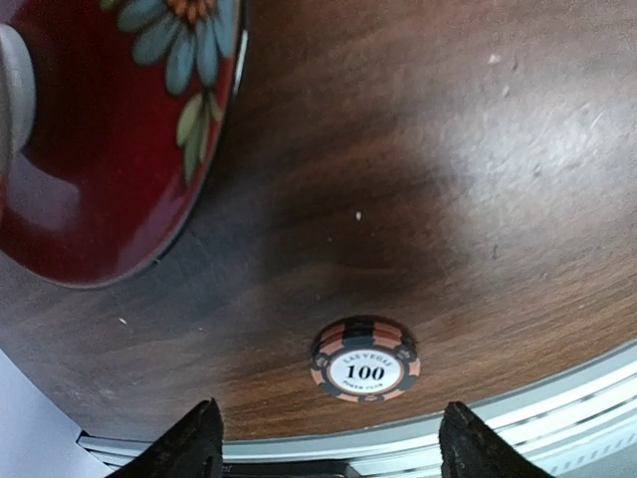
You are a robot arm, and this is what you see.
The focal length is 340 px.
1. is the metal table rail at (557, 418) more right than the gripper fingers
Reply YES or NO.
YES
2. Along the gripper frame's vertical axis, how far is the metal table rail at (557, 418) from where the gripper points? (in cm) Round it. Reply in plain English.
The gripper's vertical error to the metal table rail at (557, 418), expressed in its own frame, is 6cm down.
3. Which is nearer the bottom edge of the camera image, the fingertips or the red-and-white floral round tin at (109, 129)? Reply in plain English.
The fingertips are closer to the bottom edge than the red-and-white floral round tin at (109, 129).
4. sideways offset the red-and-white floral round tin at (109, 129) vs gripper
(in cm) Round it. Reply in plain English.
In the left-right direction, the red-and-white floral round tin at (109, 129) is displaced from the claw by 6cm to the left.
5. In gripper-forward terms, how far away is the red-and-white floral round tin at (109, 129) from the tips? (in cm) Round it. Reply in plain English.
Along where the gripper points, the separation between its tips and the red-and-white floral round tin at (109, 129) is 2cm.
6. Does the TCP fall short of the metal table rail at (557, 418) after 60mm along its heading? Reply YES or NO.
NO
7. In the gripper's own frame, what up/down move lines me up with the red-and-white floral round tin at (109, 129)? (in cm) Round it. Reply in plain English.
For the arm to point straight at the red-and-white floral round tin at (109, 129), its up/down shift in the gripper's own frame is 9cm up.
